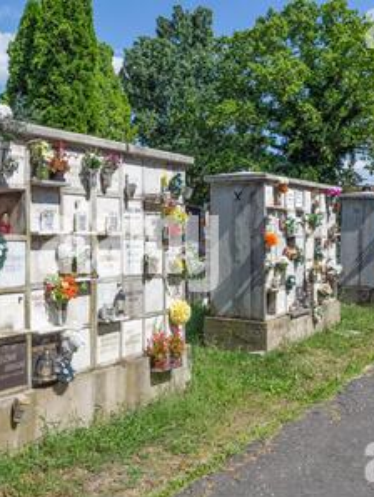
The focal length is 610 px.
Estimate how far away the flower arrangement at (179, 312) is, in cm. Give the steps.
Edge pixels: (179, 299), (179, 326)
True size ≈ 27.8 cm
Apparent size = 326 - 299 = 27 px
Distance from the camera = focal length * true size / apparent size = 610 * 27.8 / 27 = 628.1 cm
